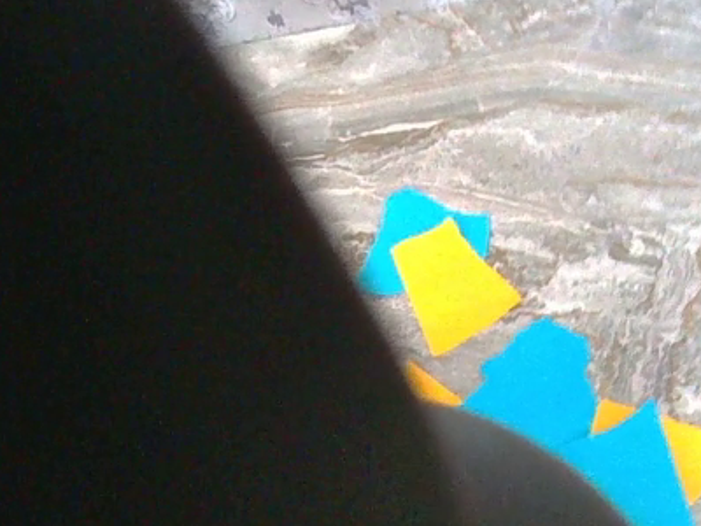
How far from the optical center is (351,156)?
42.3cm

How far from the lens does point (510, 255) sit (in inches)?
14.00

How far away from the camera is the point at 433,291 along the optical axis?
354 mm

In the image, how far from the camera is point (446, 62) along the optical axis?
1.462 feet

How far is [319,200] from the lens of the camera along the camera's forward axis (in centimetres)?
40.9

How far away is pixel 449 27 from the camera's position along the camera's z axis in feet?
1.518

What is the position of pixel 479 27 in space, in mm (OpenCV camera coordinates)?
(85, -156, 455)

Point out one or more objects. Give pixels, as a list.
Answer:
- brush (55, 298)

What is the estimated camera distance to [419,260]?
1.201 ft

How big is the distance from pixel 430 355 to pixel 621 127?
0.171 meters

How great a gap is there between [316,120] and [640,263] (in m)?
0.221

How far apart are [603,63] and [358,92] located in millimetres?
152

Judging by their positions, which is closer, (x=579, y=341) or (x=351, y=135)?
(x=579, y=341)

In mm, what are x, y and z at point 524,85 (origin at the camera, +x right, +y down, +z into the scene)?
(106, -108, 416)

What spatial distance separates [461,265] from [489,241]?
0.021 metres

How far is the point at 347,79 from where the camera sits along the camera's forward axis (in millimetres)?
461

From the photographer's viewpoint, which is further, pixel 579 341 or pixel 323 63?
pixel 323 63

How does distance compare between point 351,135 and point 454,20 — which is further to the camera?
point 454,20
